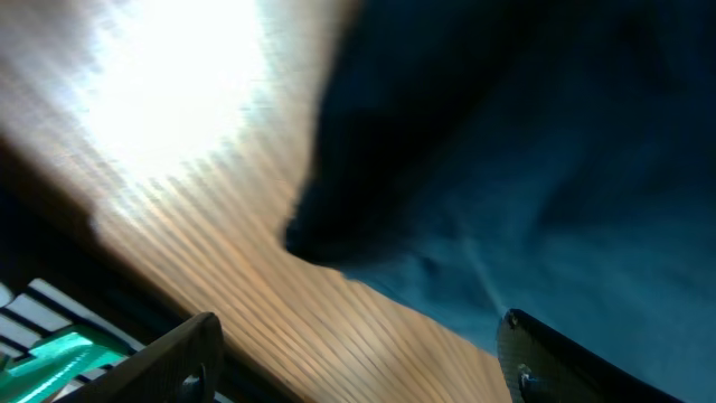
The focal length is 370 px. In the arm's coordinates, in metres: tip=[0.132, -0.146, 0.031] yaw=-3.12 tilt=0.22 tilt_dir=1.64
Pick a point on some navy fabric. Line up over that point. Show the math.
Navy fabric: at (510, 191)
Where the gripper would land: (357, 220)
Gap right in the image ≈ 0.051 m
Gap up in the image ≈ 0.014 m
Image right, in the arm's axes = (cos(yaw), sin(yaw)) = (cos(-3.12), sin(-3.12)) = (-1.000, -0.022)
Image up, in the arm's axes = (-sin(yaw), cos(yaw)) = (0.022, -1.000)
Move = gap right × image right + gap up × image up = 0.051 × (-1.000, -0.022) + 0.014 × (0.022, -1.000) = (-0.051, -0.015) m
Target = tip + move = (0.132, -0.146) + (-0.051, -0.015) = (0.081, -0.161) m
Length of the move = √((-0.051)² + (-0.015)²) = 0.053 m
Lined up before moving (within 0.02 m)? 0.053 ≥ 0.02, so no
